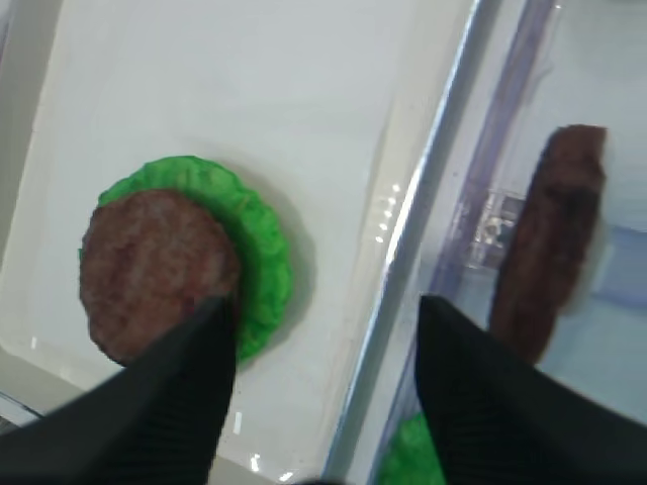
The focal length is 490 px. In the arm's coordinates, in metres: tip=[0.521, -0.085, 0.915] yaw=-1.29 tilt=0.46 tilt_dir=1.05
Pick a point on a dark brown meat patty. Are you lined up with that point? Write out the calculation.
Dark brown meat patty: pixel (158, 255)
Going straight down, the gripper lands at: (406, 265)
Error right in the picture ≈ -0.107 m
Error up in the picture ≈ 0.005 m
Picture right, in the arm's axes = (cos(yaw), sin(yaw)) = (cos(-1.29), sin(-1.29)) = (0.277, -0.961)
Picture up, in the arm's axes = (-sin(yaw), cos(yaw)) = (0.961, 0.277)
Move = error right × picture right + error up × picture up = -0.107 × (0.277, -0.961) + 0.005 × (0.961, 0.277) = (-0.025, 0.104) m
Target = tip + move = (0.521, -0.085) + (-0.025, 0.104) = (0.496, 0.019) m
Length of the move = √((-0.025)² + 0.104²) = 0.107 m
Lined up (within 0.02 m)? 0.107 ≥ 0.02, so no
